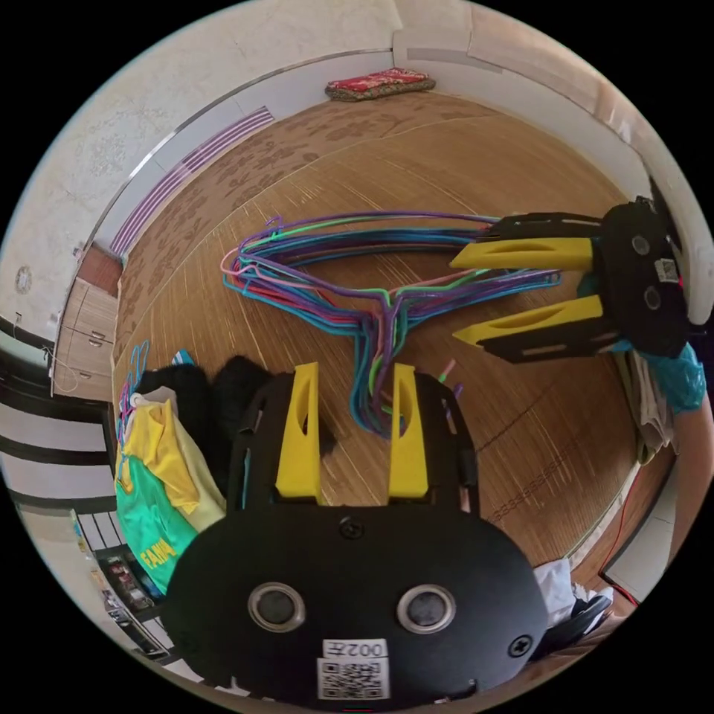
[request] depth check: point (303, 262) vs point (336, 428), which is farther
[reply] point (303, 262)
[request] Ranking point (207, 511) and point (263, 317) by distance from the camera, which comes out farther?
[reply] point (263, 317)
[request] I'd like to know which is nearer the camera: point (494, 375) or point (293, 178).
[reply] point (494, 375)
